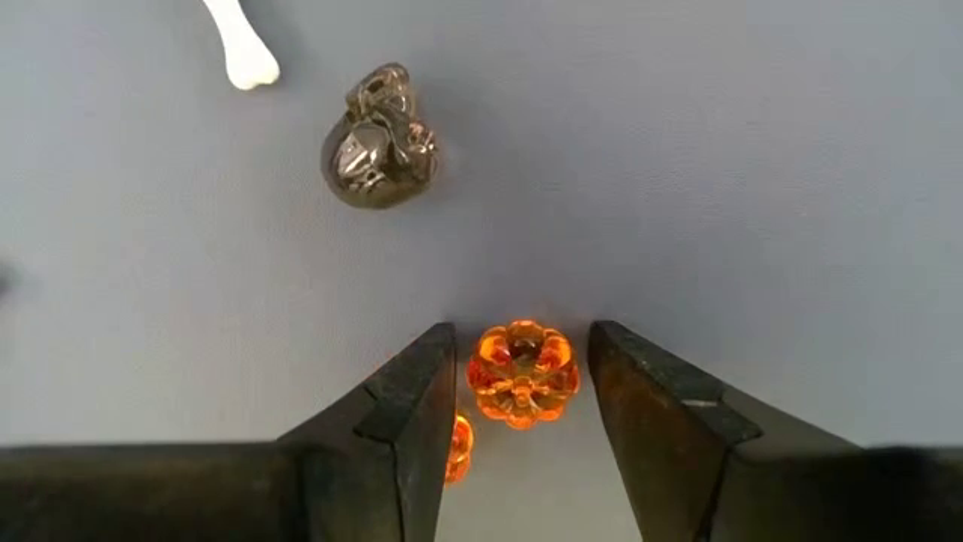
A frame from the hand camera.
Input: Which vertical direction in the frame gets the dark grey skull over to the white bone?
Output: up
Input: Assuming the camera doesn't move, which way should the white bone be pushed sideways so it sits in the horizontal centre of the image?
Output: right
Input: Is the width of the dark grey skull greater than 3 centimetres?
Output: nope
